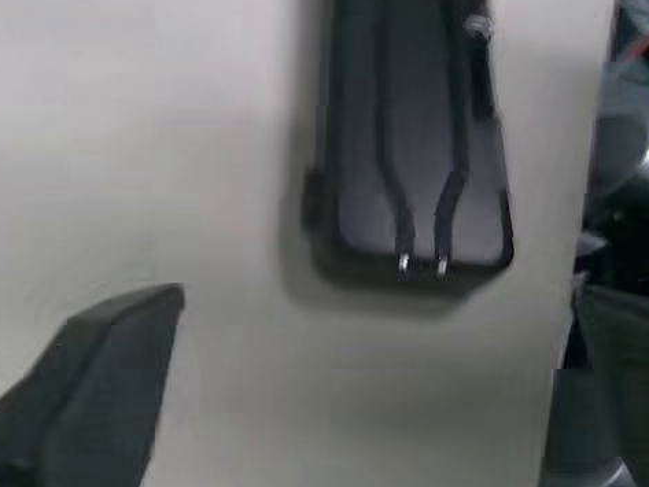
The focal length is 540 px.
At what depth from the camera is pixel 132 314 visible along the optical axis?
7.8 centimetres

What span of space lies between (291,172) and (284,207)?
18 mm

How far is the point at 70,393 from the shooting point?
60mm

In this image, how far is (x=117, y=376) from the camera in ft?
0.23

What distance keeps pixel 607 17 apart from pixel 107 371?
366 millimetres

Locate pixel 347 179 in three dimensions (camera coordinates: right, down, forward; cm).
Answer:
(0.9, -2.5, 21.3)

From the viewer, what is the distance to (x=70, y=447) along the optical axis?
0.193 ft

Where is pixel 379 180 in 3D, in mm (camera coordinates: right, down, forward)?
(22, -25, 215)

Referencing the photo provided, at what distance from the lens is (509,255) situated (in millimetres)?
214

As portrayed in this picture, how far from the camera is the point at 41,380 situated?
6.3 centimetres

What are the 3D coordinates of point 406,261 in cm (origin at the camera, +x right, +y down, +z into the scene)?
(3.1, 0.7, 20.4)

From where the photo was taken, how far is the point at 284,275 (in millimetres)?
226

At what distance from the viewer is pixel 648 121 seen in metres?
0.47

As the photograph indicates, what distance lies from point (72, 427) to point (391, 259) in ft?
0.51

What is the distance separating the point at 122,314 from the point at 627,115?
0.51 metres

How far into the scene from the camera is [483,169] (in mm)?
226

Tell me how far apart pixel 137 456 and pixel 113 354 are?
19 mm

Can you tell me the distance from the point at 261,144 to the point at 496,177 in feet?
0.34
